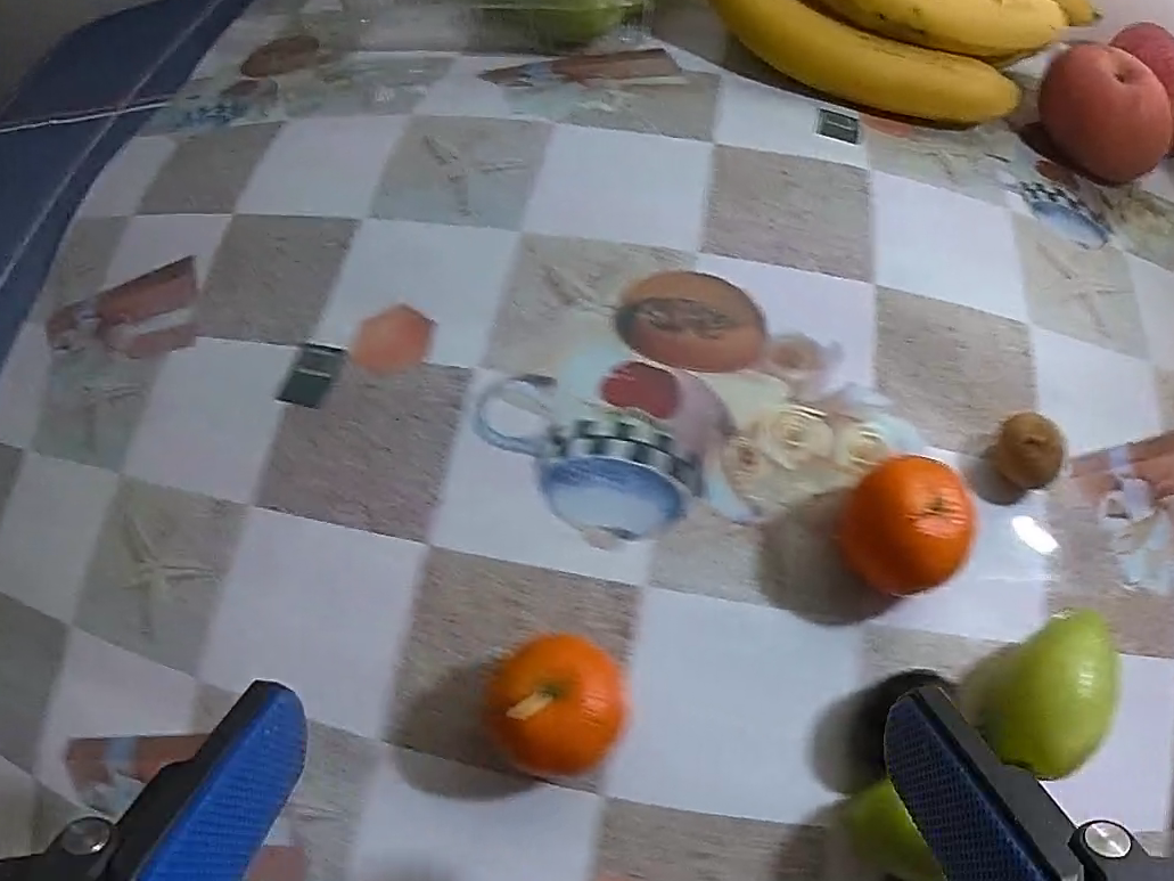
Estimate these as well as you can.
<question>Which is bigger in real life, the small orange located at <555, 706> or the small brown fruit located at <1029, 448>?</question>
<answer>small orange</answer>
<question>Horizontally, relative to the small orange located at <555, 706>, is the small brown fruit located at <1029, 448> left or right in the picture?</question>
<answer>right</answer>
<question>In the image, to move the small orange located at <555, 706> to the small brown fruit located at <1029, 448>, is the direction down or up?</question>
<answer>up</answer>
